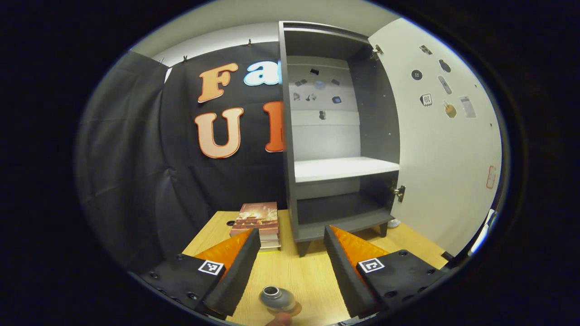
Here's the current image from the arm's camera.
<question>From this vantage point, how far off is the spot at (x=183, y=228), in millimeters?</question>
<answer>678</answer>
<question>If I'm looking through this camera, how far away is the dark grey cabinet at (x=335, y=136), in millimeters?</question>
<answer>647</answer>
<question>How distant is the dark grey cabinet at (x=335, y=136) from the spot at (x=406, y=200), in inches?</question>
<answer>17.3</answer>
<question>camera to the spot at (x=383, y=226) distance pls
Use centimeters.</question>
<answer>44.4</answer>
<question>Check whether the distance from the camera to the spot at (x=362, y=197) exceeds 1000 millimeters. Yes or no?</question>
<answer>no</answer>
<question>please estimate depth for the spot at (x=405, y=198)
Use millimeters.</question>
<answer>350</answer>
